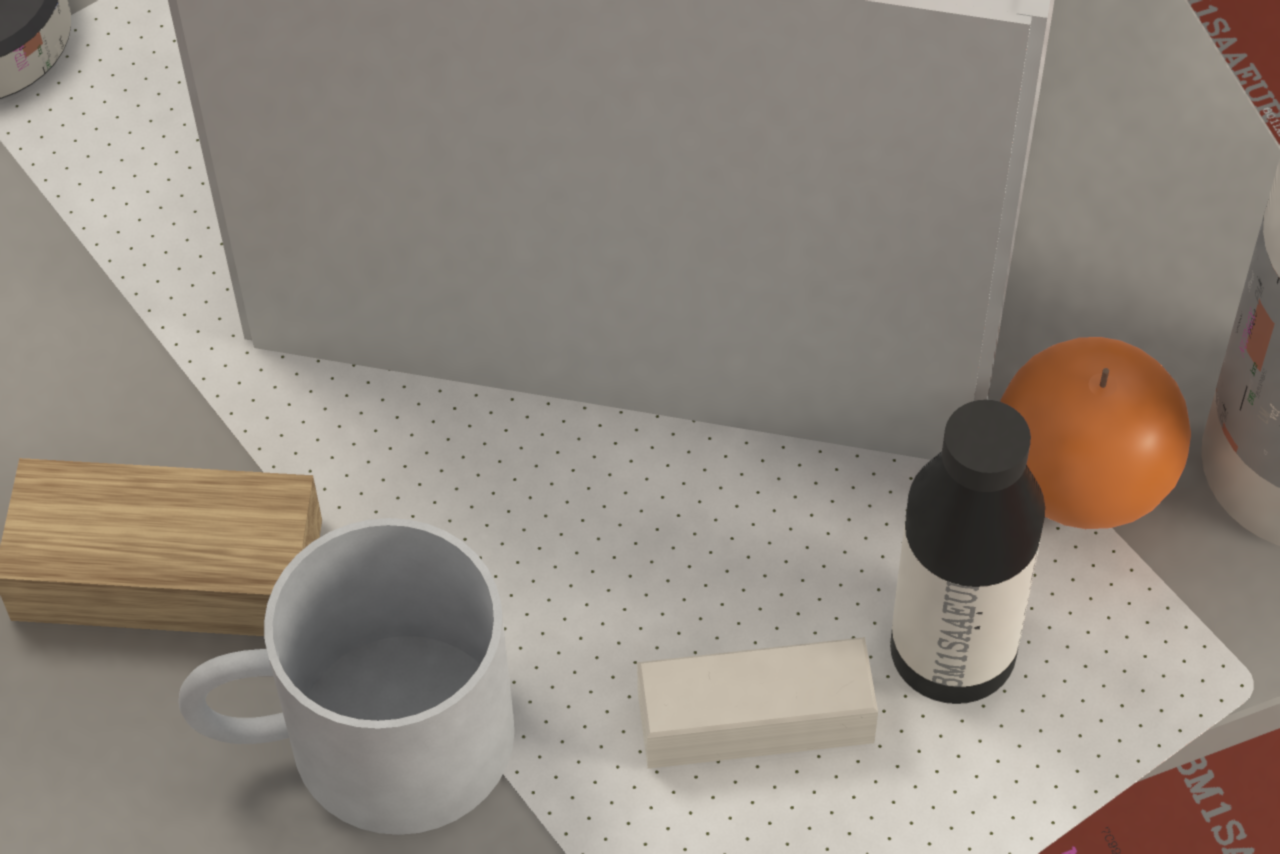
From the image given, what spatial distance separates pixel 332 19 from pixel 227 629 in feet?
0.857

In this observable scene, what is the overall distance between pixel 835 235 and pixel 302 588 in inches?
9.30

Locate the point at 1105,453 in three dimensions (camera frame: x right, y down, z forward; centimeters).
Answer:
(17.8, 1.0, 115.0)

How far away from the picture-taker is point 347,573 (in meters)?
1.127

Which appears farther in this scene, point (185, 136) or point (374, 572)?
point (185, 136)

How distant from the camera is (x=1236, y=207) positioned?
1.288 m

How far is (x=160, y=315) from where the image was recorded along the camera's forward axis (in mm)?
1265

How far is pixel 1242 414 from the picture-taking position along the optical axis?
115.6cm

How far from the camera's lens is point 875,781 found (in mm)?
1147

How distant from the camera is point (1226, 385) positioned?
1.166m

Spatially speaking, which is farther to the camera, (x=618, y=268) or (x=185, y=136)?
(x=185, y=136)

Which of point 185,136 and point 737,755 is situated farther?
point 185,136

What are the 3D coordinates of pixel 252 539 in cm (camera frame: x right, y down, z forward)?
(-15.1, 4.4, 116.6)

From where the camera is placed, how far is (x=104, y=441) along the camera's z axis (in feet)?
4.046

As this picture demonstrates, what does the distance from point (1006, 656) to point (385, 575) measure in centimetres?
23.9

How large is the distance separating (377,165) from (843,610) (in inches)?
10.02

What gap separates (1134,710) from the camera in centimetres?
116.1
